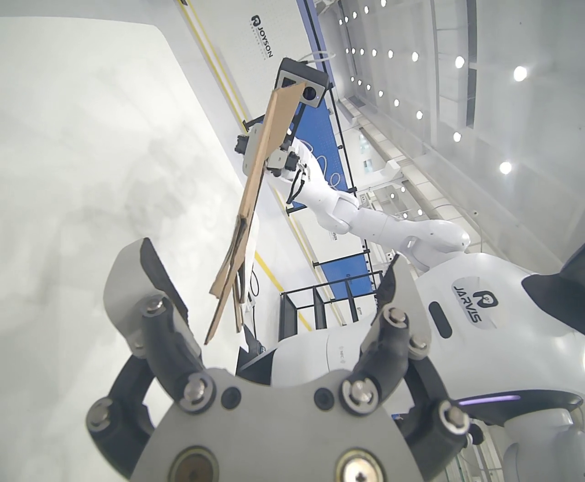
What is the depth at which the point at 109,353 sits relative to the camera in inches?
8.90

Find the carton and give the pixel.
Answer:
(255,183)

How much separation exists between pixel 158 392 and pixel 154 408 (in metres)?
0.017

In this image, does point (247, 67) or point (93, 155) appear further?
point (247, 67)

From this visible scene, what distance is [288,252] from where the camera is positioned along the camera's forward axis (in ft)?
10.238

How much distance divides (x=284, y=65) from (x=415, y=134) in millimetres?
6291

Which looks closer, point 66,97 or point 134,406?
point 134,406

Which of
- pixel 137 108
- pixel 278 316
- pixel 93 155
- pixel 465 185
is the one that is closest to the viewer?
pixel 93 155

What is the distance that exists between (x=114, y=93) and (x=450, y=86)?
531.4cm

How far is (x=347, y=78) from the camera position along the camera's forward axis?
553.9 centimetres

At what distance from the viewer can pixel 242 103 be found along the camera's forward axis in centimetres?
273.1

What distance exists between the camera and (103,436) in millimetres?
54

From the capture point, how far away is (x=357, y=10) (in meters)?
4.606

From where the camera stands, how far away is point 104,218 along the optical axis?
262 mm

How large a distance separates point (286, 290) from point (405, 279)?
257.5 cm

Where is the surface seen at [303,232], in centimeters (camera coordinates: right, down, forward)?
(43.8, -22.5, 403.3)

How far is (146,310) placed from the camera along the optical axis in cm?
7.6

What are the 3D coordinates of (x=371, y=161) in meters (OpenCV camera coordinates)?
(2.317, -2.094, 5.440)
